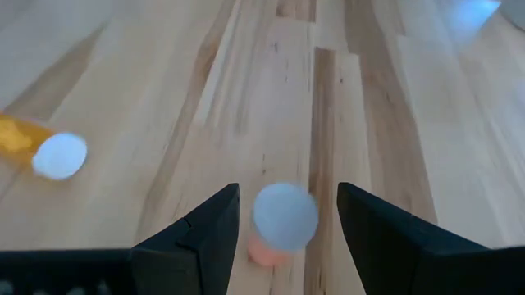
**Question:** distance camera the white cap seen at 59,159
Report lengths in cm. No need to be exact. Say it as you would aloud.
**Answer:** Fifteen centimetres

